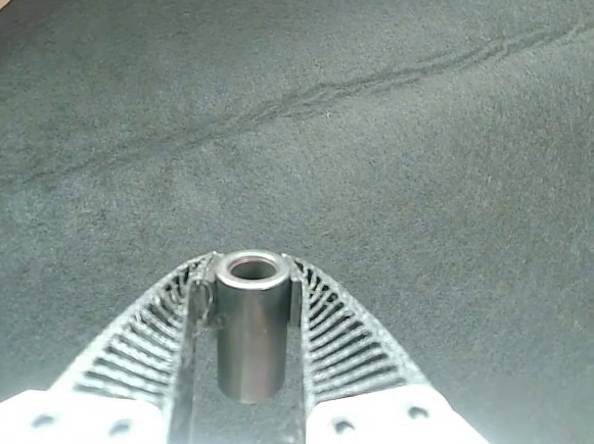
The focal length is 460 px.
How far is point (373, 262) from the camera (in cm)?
23.6
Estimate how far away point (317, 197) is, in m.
0.249
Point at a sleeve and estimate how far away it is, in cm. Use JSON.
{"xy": [252, 333], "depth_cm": 12.0}
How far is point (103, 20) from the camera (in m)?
0.286
